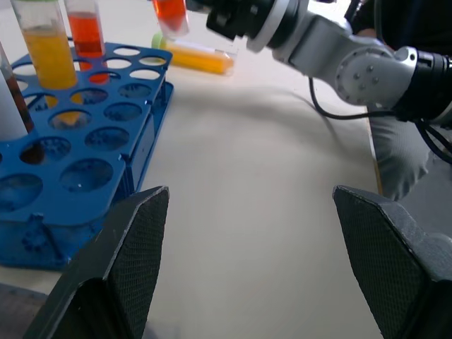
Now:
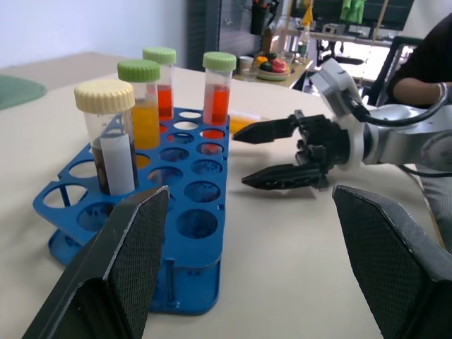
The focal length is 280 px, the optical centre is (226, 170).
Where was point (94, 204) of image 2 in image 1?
out of view
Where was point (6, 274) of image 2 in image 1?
out of view
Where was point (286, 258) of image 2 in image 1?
[222, 206]
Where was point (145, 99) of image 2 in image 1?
[52, 27]
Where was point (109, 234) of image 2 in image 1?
on the gripper
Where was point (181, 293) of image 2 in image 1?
hidden
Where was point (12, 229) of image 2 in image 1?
out of view
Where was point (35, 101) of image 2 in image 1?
out of view
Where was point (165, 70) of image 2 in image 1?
out of view
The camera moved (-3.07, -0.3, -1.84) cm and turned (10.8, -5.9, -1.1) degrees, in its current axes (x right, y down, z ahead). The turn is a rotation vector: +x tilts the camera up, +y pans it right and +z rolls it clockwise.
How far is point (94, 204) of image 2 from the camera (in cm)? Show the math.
In image 1: out of view, so can't triangulate
Depth by eye: about 19.1 cm
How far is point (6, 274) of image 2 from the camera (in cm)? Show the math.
In image 1: out of view, so can't triangulate
Depth by eye: about 19.2 cm
